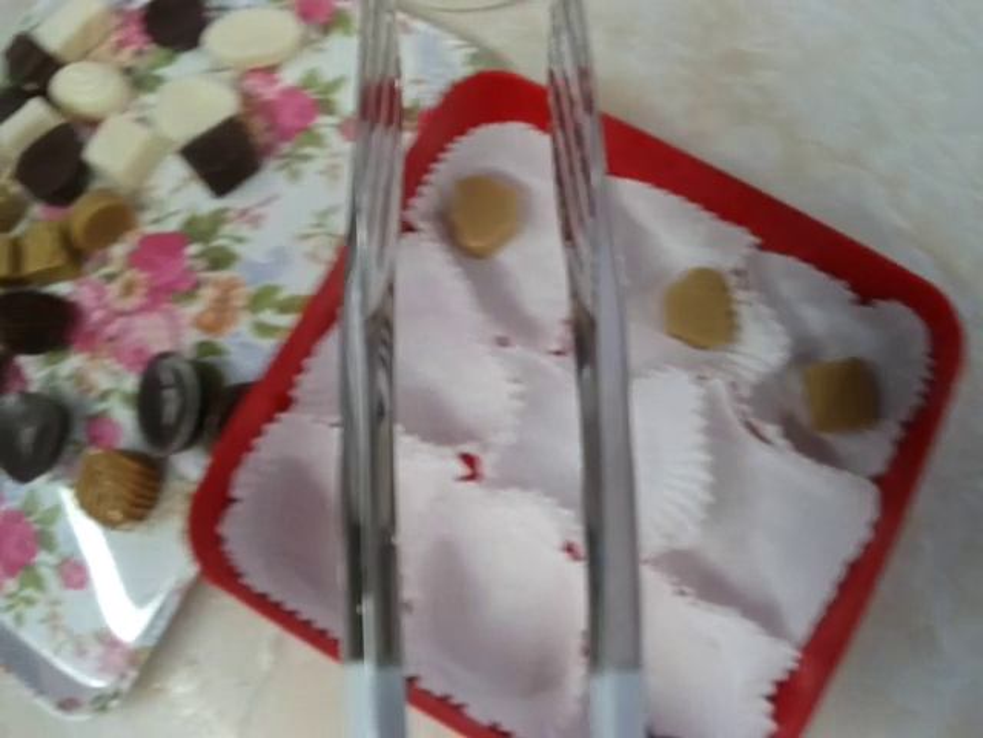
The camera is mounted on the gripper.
the dark chocolate at (223, 157)_width (cm) = 2.4
